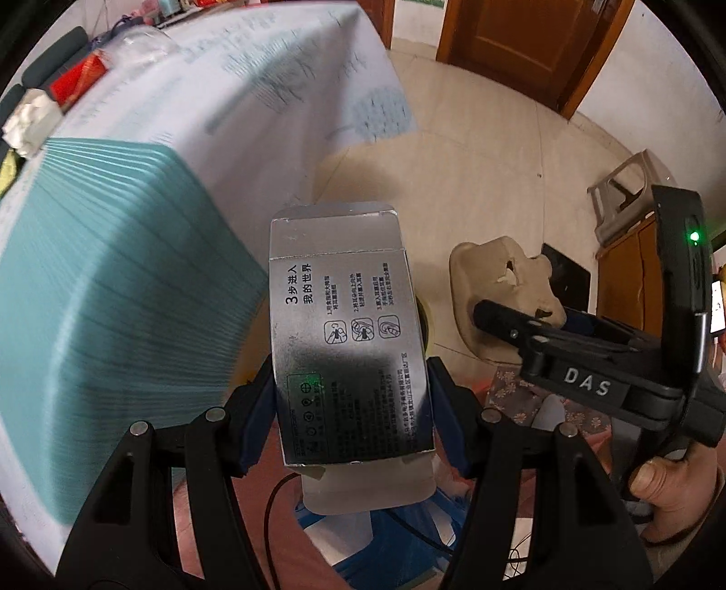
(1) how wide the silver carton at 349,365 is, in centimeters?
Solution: Roughly 6.0 centimeters.
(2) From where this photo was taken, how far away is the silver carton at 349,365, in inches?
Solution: It's about 4.2 inches away.
